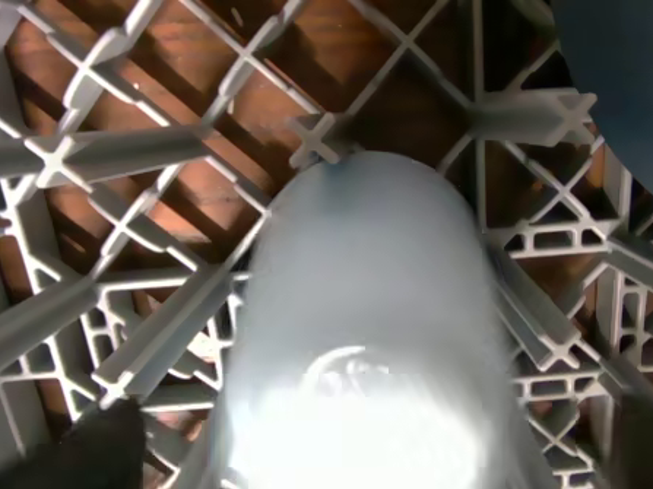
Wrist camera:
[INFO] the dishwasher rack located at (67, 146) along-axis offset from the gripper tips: 2 centimetres
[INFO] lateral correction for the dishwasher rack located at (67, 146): left 6 centimetres
